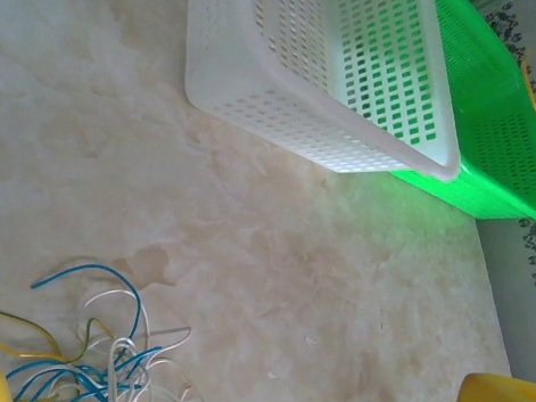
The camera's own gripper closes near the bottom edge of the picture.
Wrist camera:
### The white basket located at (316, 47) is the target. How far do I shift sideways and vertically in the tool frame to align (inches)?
Right 3.5 inches / up 1.5 inches.

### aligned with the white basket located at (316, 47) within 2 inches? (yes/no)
No.

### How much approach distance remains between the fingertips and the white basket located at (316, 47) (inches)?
17.1 inches.

